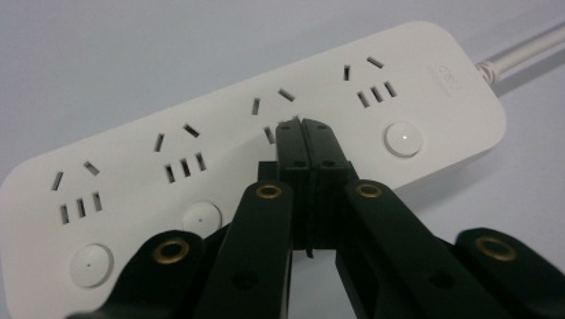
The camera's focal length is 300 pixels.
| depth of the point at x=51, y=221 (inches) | 4 |
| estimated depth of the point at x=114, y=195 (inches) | 4 |
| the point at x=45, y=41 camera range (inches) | 7 |
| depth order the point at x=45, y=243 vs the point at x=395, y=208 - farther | point at x=45, y=243 |
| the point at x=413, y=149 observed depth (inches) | 5 |
